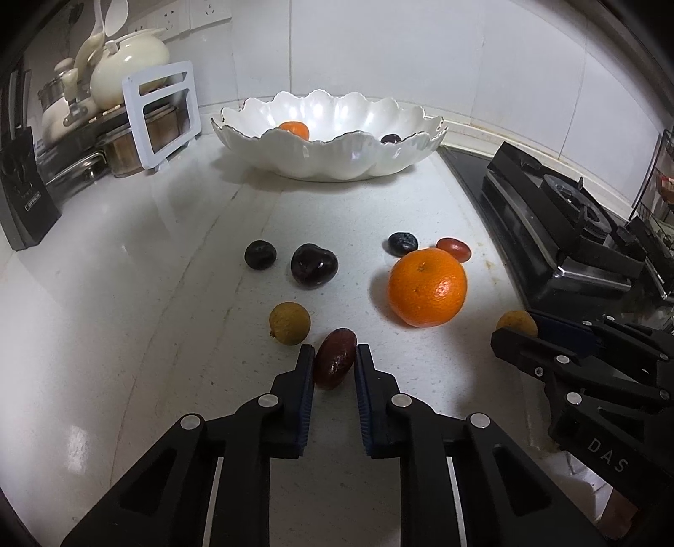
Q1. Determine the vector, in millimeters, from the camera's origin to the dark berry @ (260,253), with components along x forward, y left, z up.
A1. (170, 49, 21)

